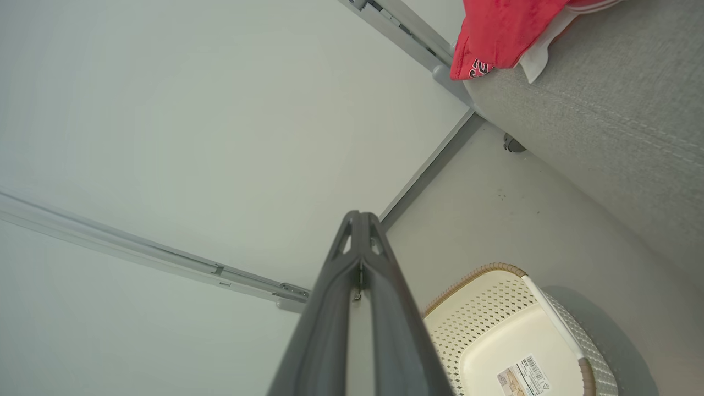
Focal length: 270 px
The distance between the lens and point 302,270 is 109 centimetres.
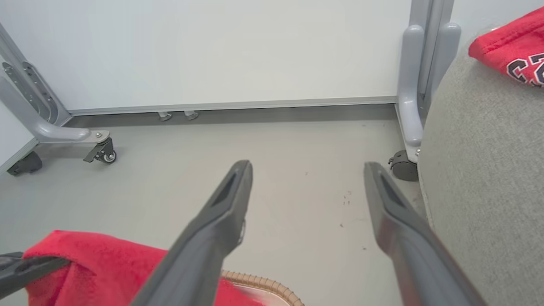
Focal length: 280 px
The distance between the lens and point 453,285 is 6 centimetres.
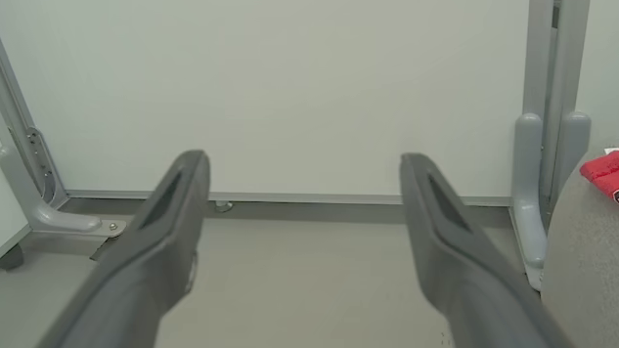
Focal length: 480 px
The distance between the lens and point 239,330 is 77 centimetres.
